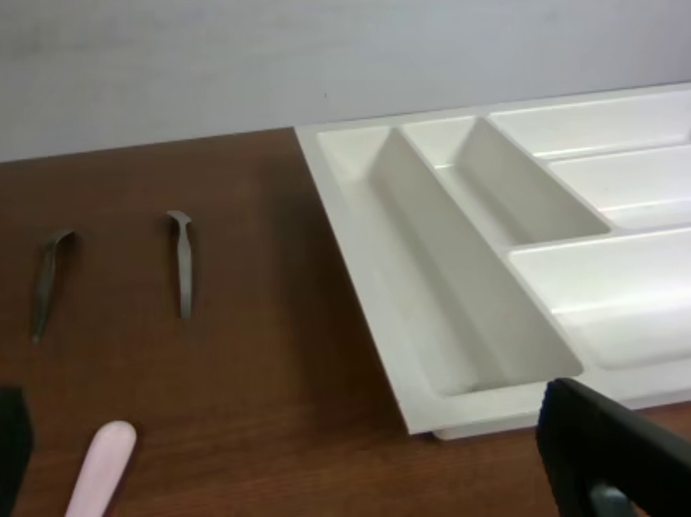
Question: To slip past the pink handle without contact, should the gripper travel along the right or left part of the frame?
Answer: right

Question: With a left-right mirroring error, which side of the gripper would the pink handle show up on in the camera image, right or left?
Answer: right

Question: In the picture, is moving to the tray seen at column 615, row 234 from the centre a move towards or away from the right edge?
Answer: towards

